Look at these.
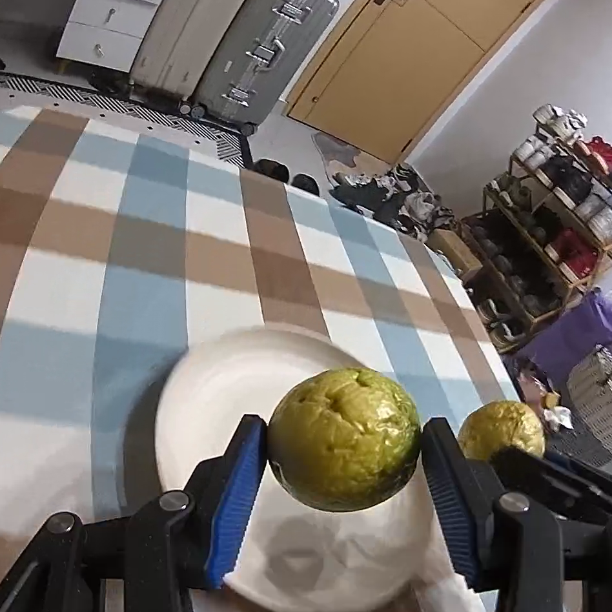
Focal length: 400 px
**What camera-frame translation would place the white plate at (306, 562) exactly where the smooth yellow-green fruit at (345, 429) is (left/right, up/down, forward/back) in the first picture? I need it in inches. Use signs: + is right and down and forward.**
[0.9, -4.4, -3.8]

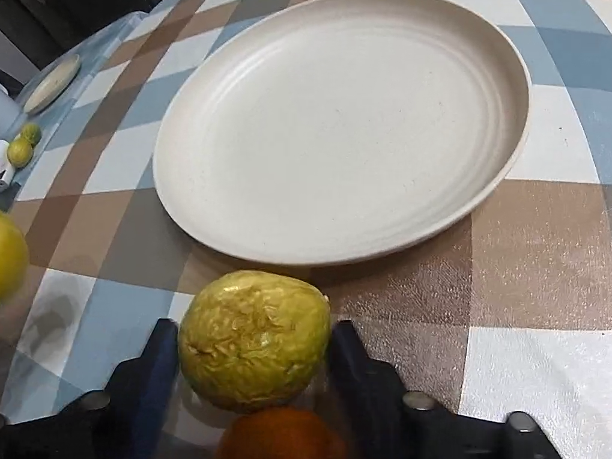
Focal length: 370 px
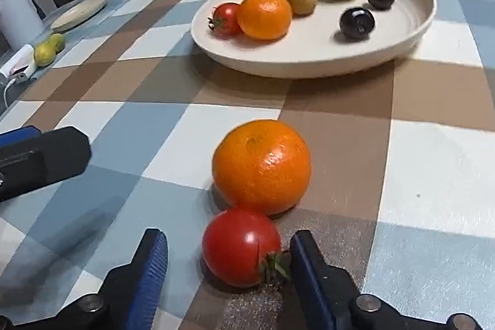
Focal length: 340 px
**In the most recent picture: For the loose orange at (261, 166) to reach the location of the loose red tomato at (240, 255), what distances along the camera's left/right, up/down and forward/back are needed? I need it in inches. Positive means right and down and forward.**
[-0.3, 1.2, -0.5]

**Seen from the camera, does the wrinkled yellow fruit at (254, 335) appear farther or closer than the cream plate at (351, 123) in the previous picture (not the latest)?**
closer

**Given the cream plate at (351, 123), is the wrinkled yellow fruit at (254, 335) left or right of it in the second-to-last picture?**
left

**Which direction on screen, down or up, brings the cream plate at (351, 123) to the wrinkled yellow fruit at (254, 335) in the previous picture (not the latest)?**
down

